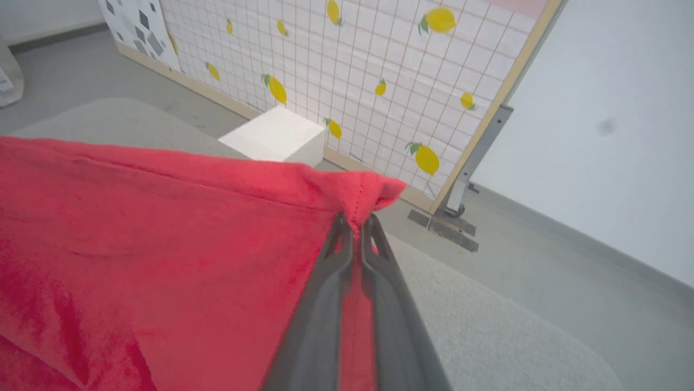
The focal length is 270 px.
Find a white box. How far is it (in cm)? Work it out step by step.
Position in the image: (278, 137)
Edge pixels: (235, 129), (324, 139)
Size in pixels = sqrt((324 - 235)^2 + (139 - 129)^2) = 90 px
Real size: about 30.9 cm
Depth = focal length * real size / size in pixels = 270 * 30.9 / 90 = 92.7 cm
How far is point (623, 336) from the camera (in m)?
0.75
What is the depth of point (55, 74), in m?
1.24
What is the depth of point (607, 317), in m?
0.78
